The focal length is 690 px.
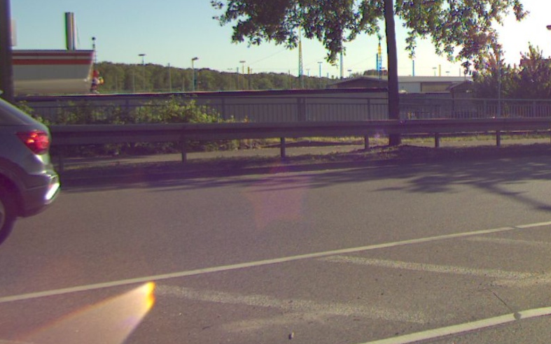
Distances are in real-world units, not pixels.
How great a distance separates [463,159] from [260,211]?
696 cm

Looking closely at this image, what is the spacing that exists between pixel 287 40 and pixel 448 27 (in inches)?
165

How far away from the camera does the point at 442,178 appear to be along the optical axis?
37.0 feet

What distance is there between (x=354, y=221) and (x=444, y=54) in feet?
37.4

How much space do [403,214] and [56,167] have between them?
12.1 feet

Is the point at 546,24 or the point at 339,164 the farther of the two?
the point at 546,24

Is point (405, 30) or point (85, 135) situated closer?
point (85, 135)

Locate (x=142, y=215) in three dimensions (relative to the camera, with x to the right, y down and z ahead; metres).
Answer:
(-1.33, 0.41, 7.73)

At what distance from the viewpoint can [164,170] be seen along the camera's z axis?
7595 millimetres

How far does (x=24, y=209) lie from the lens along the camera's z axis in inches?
279

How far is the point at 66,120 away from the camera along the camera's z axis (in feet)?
28.0

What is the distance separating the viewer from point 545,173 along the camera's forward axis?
11863 mm

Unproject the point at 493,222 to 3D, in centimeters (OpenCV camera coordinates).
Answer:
(246, 58, 760)

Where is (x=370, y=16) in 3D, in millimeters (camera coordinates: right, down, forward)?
(2578, -4104, 18658)

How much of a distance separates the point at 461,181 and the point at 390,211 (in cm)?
312

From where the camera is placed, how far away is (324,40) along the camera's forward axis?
59.8 feet

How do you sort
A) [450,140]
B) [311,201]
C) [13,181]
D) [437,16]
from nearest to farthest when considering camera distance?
1. [13,181]
2. [311,201]
3. [437,16]
4. [450,140]

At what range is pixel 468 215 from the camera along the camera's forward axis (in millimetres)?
8014

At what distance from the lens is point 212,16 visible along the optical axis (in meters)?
14.7

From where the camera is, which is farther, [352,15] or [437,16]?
[352,15]

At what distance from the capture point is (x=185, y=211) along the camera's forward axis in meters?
8.52

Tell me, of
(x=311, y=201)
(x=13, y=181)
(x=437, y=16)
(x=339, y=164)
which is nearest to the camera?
(x=13, y=181)

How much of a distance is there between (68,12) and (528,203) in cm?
1707
